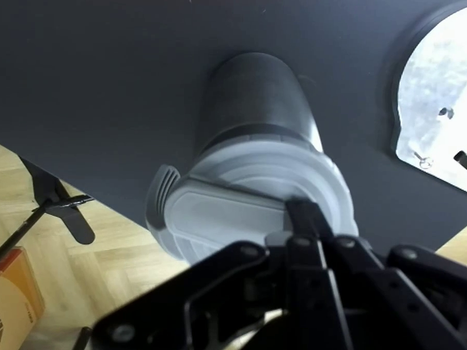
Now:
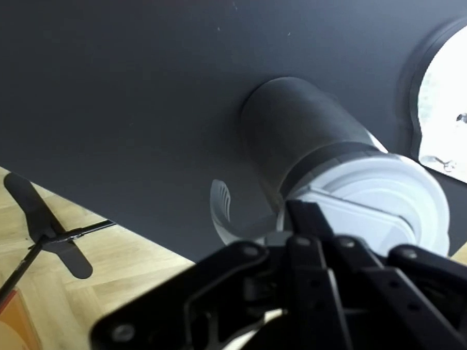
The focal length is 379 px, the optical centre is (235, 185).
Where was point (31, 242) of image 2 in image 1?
[36, 205]
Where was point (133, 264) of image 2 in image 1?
[133, 234]
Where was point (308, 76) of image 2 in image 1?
[284, 57]
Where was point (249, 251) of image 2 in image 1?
on the gripper
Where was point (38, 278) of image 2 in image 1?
[42, 240]
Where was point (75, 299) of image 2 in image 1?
[77, 263]
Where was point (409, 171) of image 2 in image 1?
[319, 166]
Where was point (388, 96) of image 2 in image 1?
[368, 84]
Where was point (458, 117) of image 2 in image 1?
[442, 111]
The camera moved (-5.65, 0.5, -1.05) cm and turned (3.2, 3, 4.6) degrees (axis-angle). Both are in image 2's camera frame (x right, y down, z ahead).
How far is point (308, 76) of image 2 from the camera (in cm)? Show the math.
Match in image 1: (284, 57)
Lens distortion: small
Corrected for the turn = (284, 57) rotated by (-3.2, -3, -4.6) degrees = (254, 78)
Disparity in x = 254 - 308 = -54 px
Pixels from centre = 254 - 235 = 19 px
Depth = (focal length × move right - pixels from centre × move ahead) / disparity = (379 × (-5.65) - 19 × (-1.05)) / (-54) = (-2141.35 - (-19.95)) / (-54) = -2121.4 / (-54) = 39.3 cm
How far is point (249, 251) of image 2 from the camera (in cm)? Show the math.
Match in image 1: it moves with the camera, so can't triangulate
Depth ≈ 11.9 cm
